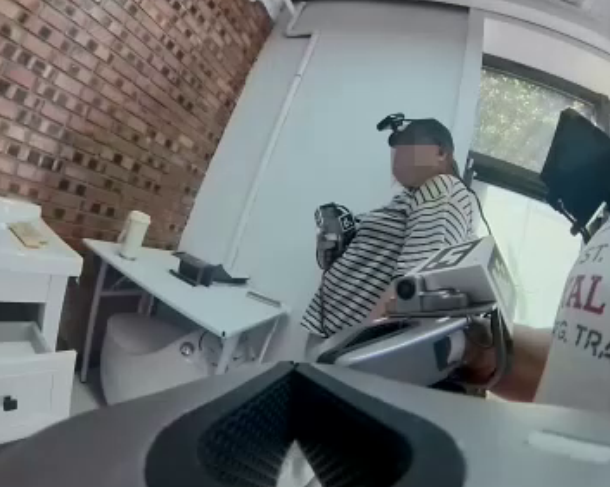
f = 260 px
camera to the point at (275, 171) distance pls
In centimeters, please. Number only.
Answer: 142.6
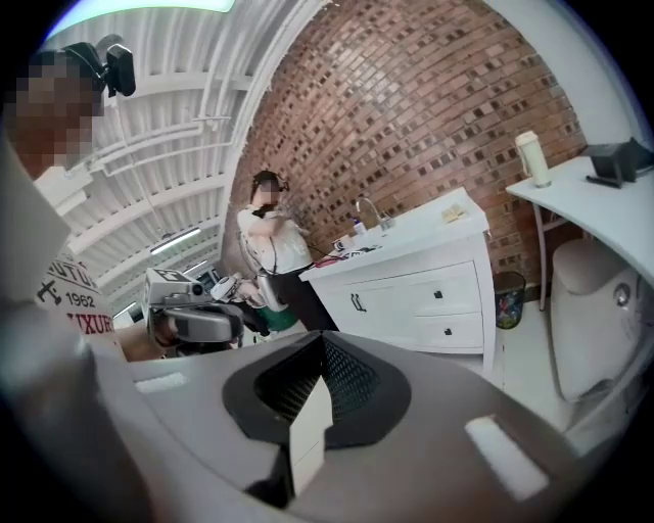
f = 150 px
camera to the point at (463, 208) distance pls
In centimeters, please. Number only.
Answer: 46.5
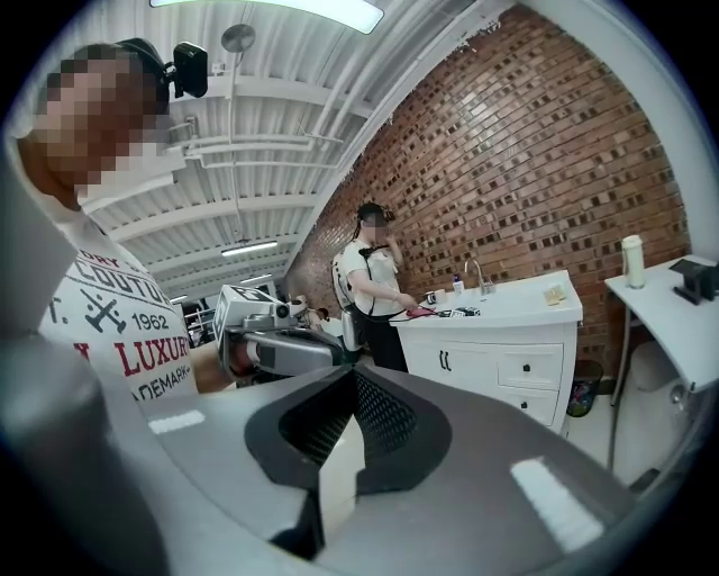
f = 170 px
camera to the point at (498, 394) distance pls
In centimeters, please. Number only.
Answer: 61.2
